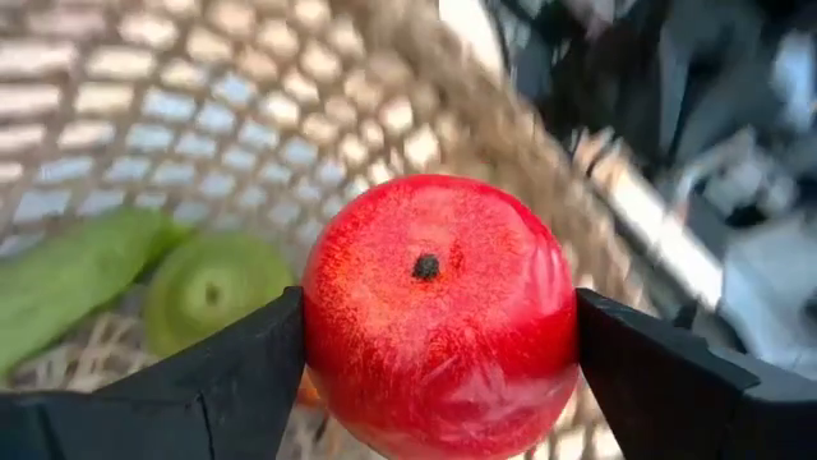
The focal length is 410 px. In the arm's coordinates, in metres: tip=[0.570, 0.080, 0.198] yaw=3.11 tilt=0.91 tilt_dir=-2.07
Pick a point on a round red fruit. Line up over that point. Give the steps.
Round red fruit: pixel (439, 313)
Going straight down, the gripper lands at: (446, 303)
Error right in the image ≈ -0.014 m
Error up in the image ≈ -0.007 m
Image right, in the arm's axes = (cos(yaw), sin(yaw)) = (cos(3.11), sin(3.11)) = (-1.000, 0.032)
Image up, in the arm's axes = (-sin(yaw), cos(yaw)) = (-0.032, -1.000)
Move = error right × image right + error up × image up = -0.014 × (-1.000, 0.032) + (-0.007) × (-0.032, -1.000) = (0.014, 0.007) m
Goal = tip + move = (0.570, 0.080) + (0.014, 0.007) = (0.584, 0.087) m
Length of the move = √(0.014² + 0.007²) = 0.016 m
Already lined up (within 0.02 m)? 0.016 < 0.02, so yes
